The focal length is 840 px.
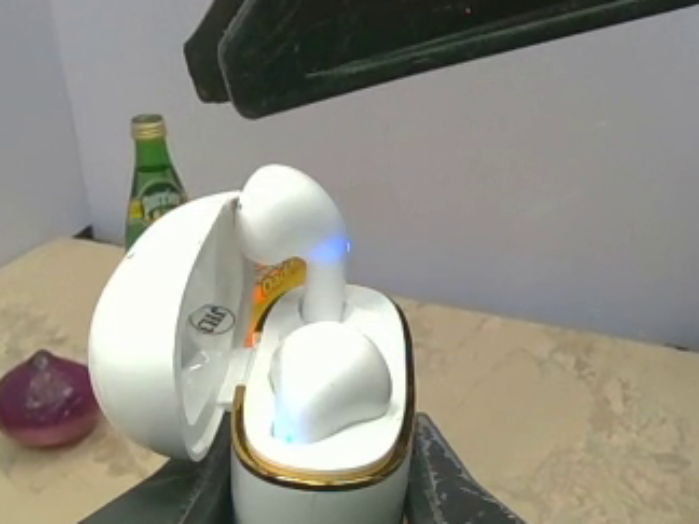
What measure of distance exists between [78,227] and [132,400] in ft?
3.05

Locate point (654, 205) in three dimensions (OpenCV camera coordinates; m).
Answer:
(0.255, -0.046, 0.697)

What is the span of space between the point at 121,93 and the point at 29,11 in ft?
0.39

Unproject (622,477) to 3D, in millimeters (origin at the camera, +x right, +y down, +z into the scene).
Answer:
(181, 144, 548)

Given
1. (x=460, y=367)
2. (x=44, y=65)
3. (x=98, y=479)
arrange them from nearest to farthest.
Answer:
(x=98, y=479) → (x=460, y=367) → (x=44, y=65)

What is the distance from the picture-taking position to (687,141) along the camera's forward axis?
66.4 cm

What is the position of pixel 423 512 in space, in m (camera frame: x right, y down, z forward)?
(0.009, 0.029, 0.096)

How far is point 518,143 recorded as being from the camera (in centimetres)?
72.7

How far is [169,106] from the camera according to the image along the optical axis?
88.1 cm

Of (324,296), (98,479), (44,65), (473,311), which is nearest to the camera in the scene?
(324,296)

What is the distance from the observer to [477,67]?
716 mm

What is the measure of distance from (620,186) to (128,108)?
51.5 cm

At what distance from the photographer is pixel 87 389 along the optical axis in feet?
1.97

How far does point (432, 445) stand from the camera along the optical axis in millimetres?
119

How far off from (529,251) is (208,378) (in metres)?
0.68

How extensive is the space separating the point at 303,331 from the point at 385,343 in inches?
0.69

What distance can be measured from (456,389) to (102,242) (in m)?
0.53

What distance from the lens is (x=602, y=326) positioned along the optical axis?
762mm

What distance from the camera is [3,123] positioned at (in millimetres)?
861

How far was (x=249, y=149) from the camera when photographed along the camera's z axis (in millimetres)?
855

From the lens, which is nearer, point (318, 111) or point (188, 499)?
point (188, 499)

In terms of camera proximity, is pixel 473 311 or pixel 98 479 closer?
pixel 98 479

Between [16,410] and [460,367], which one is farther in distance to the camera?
[460,367]
